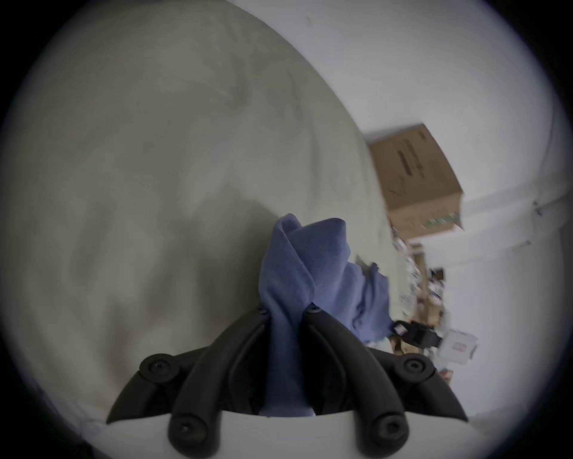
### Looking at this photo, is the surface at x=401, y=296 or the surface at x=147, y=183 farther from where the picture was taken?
surface at x=401, y=296

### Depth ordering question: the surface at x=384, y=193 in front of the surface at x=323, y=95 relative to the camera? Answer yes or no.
no

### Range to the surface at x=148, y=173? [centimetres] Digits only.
8.4

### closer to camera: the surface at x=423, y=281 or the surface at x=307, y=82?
surface at x=307, y=82

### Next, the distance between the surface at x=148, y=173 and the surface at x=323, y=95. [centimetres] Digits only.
65.2

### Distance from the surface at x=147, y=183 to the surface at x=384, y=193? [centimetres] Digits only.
108.4

